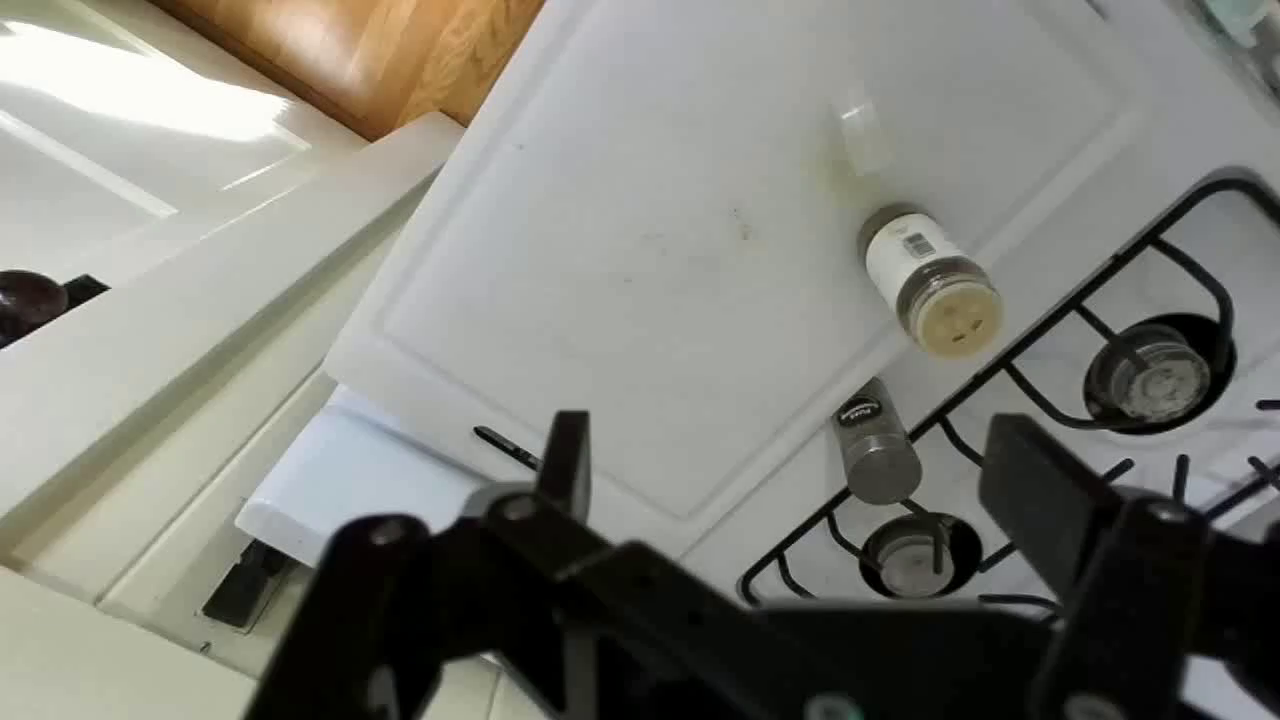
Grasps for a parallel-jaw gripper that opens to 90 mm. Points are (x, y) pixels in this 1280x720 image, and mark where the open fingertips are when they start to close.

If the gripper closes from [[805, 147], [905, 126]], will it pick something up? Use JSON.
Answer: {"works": true}

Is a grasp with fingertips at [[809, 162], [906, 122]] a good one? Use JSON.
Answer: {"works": true}

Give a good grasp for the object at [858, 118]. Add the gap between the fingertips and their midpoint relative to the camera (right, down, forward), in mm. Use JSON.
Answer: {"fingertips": [[817, 143], [891, 119]], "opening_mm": 38, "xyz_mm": [109, -121, 384]}

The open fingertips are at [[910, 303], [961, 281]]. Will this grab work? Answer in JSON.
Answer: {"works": false, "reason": "too_narrow"}

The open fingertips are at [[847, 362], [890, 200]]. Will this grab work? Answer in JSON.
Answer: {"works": false, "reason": "slips"}

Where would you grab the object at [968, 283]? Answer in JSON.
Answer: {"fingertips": [[878, 328], [998, 251]]}

